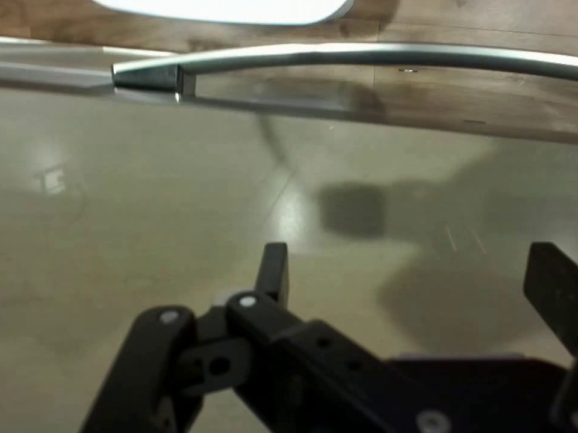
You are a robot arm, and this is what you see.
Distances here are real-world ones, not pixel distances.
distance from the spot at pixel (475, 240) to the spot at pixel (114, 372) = 221 mm.
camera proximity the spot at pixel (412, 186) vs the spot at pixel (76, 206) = The spot at pixel (412, 186).
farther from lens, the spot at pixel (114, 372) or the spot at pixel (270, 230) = The spot at pixel (270, 230).
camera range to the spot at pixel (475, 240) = 257 mm.
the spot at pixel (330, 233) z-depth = 271 mm.
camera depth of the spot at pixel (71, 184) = 290 mm.
